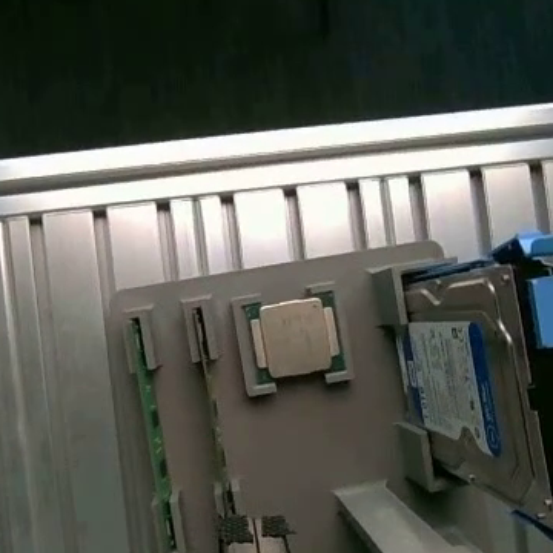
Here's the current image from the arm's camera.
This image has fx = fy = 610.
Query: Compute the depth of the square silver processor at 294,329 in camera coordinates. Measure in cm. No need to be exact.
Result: 35cm, roughly.
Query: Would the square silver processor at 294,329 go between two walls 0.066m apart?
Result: yes
